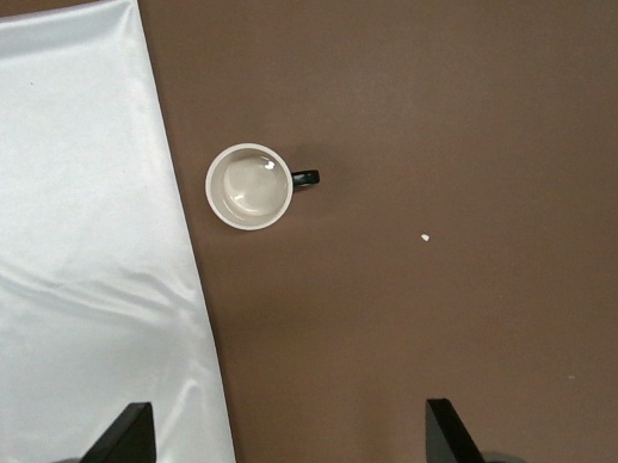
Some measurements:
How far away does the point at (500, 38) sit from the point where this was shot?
The scene depth at the point at (500, 38) is 56.5 cm.
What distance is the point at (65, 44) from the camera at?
The z-distance from the camera to the point at (65, 44) is 56.5 cm.
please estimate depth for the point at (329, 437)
From the lens, the point at (329, 437) is about 64.0 cm away.
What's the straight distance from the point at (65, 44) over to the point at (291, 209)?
The distance separating the point at (65, 44) and the point at (291, 209) is roughly 33.8 cm.
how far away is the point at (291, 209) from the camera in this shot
The image puts the point at (291, 209) at a depth of 59.6 cm.
